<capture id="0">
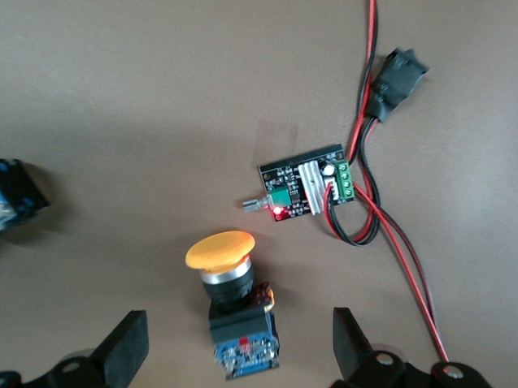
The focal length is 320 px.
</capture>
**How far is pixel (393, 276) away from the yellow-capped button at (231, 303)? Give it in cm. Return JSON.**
{"estimate_cm": 10.6}

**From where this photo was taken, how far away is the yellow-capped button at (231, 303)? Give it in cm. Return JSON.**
{"estimate_cm": 17.3}

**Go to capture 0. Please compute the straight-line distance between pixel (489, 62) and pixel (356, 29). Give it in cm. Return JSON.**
{"estimate_cm": 8.2}

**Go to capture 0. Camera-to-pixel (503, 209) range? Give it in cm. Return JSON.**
{"estimate_cm": 19.6}

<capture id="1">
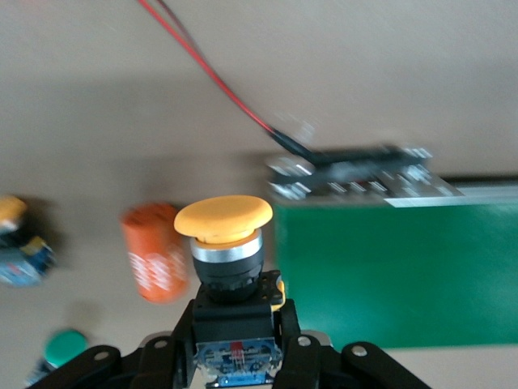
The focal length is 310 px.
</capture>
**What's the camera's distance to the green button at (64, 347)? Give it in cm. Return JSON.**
{"estimate_cm": 33.3}

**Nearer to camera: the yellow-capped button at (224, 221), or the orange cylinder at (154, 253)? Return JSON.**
{"estimate": "yellow-capped button"}

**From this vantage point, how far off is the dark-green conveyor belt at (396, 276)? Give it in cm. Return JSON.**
{"estimate_cm": 24.4}

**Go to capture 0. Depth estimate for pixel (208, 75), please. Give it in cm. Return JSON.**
{"estimate_cm": 18.0}

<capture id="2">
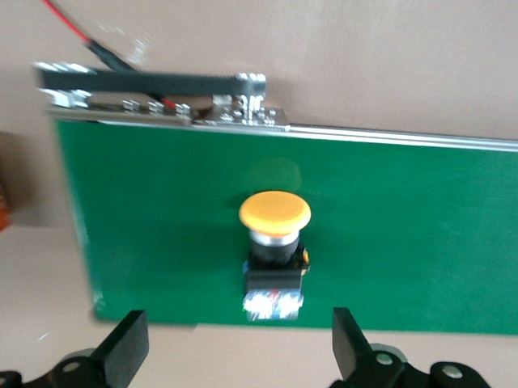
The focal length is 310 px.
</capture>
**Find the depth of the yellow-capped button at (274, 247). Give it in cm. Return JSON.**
{"estimate_cm": 18.4}

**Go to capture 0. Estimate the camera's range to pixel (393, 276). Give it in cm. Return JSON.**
{"estimate_cm": 20.0}

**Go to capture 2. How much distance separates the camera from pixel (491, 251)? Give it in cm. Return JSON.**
{"estimate_cm": 21.1}

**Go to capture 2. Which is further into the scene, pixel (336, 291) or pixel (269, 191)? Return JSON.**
{"estimate": "pixel (336, 291)"}

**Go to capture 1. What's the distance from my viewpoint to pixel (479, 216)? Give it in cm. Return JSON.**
{"estimate_cm": 22.3}

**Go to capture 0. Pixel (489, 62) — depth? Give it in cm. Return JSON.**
{"estimate_cm": 18.4}

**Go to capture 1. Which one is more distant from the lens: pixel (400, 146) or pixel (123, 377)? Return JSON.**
{"estimate": "pixel (400, 146)"}

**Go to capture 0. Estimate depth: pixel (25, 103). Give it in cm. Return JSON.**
{"estimate_cm": 18.0}

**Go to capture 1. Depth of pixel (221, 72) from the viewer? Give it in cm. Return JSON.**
{"estimate_cm": 24.1}

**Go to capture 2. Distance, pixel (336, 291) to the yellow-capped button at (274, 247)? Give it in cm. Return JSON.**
{"estimate_cm": 7.1}

